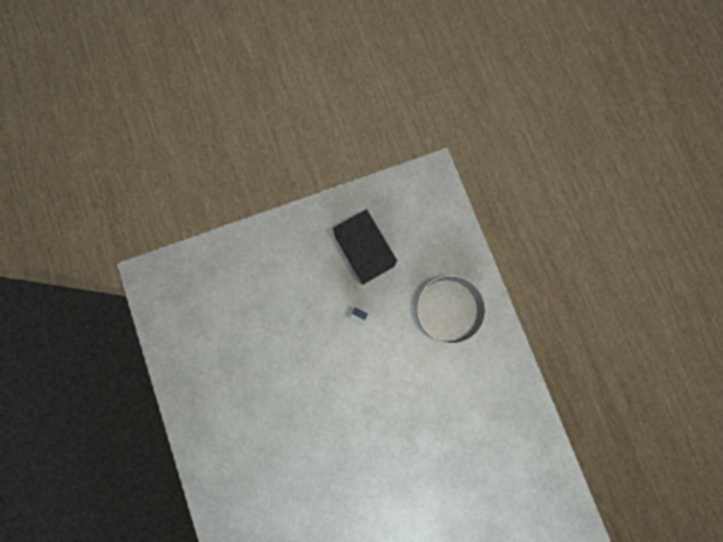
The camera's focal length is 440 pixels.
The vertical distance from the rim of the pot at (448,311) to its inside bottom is 4.1cm.
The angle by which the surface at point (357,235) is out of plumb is 90 degrees.
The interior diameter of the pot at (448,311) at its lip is 11.2cm.
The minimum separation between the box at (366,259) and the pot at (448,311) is 6.3cm.
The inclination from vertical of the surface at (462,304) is 90 degrees.
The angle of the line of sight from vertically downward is 8 degrees.
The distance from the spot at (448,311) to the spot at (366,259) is 18.2cm.
